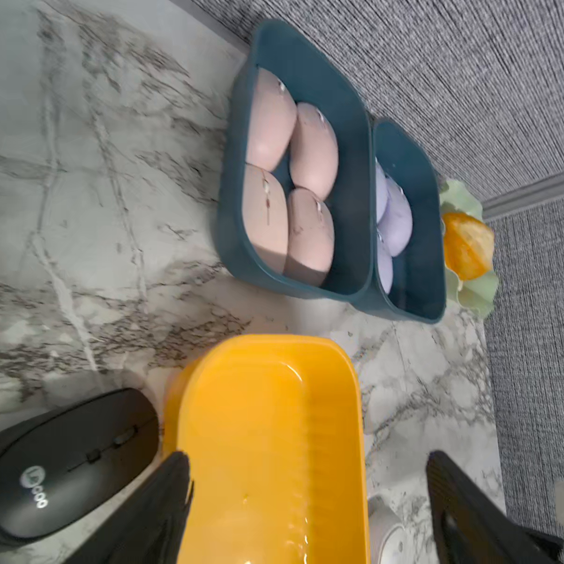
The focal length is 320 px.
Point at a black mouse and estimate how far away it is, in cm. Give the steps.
Location: (52, 466)
Edge pixels: (31, 419), (77, 519)
Apparent size = sqrt((77 - 31)**2 + (519 - 419)**2) = 110 px
Physical size ~ 5.8 cm
Distance = focal length * physical size / apparent size = 320 * 5.8 / 110 = 16.9 cm
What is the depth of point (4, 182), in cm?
19.2
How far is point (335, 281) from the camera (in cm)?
33.8
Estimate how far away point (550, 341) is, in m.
0.63
